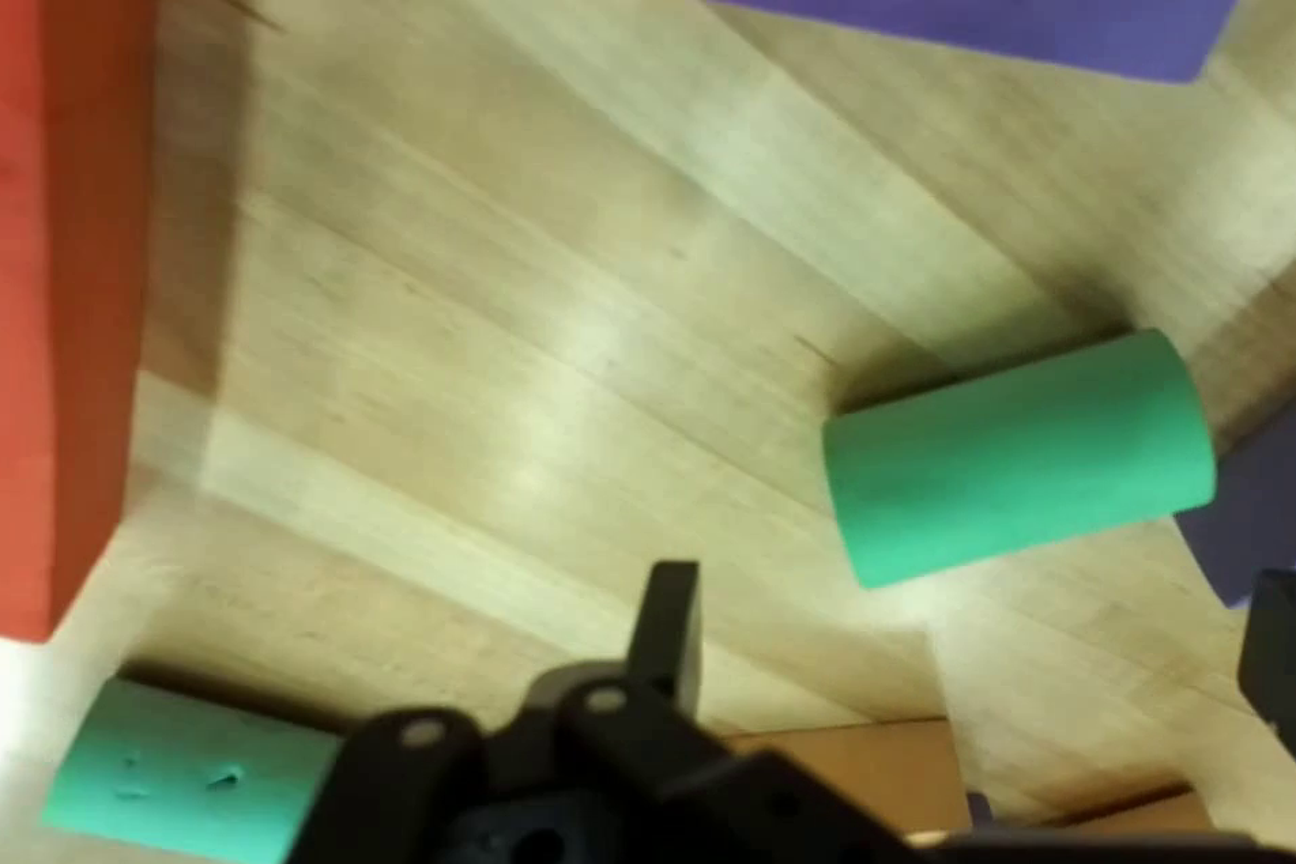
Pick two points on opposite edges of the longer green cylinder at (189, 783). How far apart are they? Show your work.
Real span ≈ 3.8 cm
Endpoints: (172, 850), (210, 703)
Span in the image = √((210 - 172)² + (850 - 703)²) = 152 px
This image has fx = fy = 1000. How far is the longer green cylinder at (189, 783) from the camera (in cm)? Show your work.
Depth = focal length × real span / span in the image = 1000 × 3.8 / 152 = 25.0 cm
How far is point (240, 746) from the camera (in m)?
0.263
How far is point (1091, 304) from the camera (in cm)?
21.4
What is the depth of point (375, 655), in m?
0.274
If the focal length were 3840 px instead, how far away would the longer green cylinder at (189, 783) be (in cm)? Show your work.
Depth = focal length × real span / span in the image = 3840 × 3.8 / 152 = 96.0 cm
